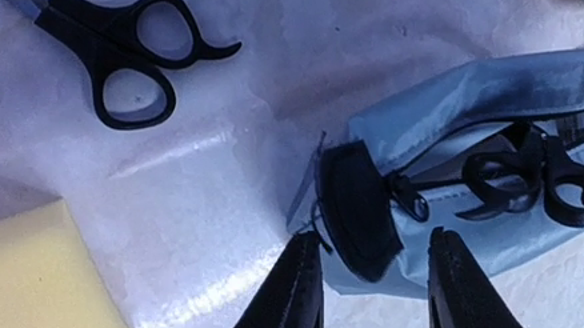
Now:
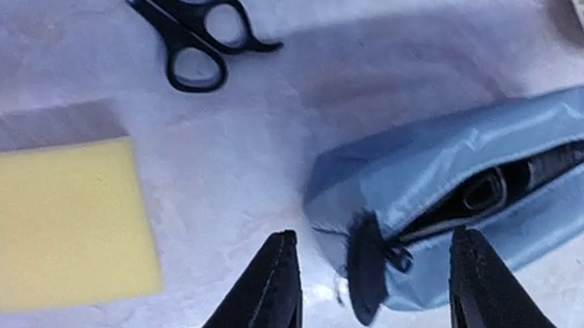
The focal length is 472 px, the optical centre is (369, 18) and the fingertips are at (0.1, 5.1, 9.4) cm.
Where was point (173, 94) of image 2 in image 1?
[110, 135]
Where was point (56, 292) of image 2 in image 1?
out of view
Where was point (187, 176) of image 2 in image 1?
[146, 235]
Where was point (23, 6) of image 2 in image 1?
out of view
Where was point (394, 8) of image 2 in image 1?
out of view
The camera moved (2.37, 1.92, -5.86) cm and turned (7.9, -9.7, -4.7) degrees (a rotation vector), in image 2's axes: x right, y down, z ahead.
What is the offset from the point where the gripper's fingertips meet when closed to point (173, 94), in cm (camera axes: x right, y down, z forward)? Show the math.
Match in image 1: (110, 135)
Lens distortion: large, but it has little effect on this depth
With the camera's turn undone = (110, 135) rotated by (-7.9, 9.7, 4.7) degrees = (187, 177)
Disparity in y = 177 - 94 = 83 px
Pixels from centre = 177 - 18 = 159 px
Depth = (focal length * move down - pixels from centre * move ahead) / disparity = (472 * 1.92 - 159 * (-5.86)) / 83 = (906.24 - (-931.74)) / 83 = 1837.98 / 83 = 22.1 cm
Right of the camera ~ -9.8 cm
Down from the camera ~ 3.9 cm
Offset = (right, down, depth) - fingertips = (-9.8, 3.9, 22.1) - (0.1, 5.1, 9.4) = (-9.9, -1.2, 12.7) cm
Between the fingers? no
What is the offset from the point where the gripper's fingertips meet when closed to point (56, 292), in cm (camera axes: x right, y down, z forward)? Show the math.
Match in image 1: out of view, so can't triangulate
Depth ~ 14.8 cm
Right of the camera ~ -13.5 cm
Down from the camera ~ 11.9 cm
Offset = (right, down, depth) - fingertips = (-13.5, 11.9, 14.8) - (0.1, 5.1, 9.4) = (-13.6, 6.8, 5.4) cm
Between the fingers? no
